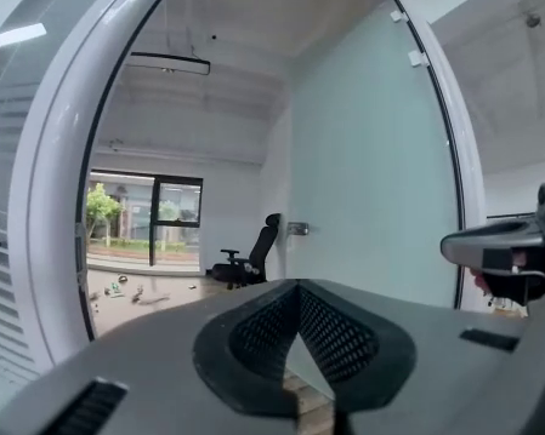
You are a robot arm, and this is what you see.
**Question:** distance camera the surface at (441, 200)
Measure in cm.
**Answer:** About 47 centimeters.

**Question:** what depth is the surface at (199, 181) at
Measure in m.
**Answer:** It's 3.42 meters away.

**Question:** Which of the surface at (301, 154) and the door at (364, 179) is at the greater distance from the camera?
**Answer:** The surface at (301, 154).

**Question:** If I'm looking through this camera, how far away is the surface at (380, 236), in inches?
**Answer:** I'd estimate 27 inches.

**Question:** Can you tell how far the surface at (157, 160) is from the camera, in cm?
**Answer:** The surface at (157, 160) sits about 313 centimeters away.

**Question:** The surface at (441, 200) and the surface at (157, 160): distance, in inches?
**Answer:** Around 156 inches.

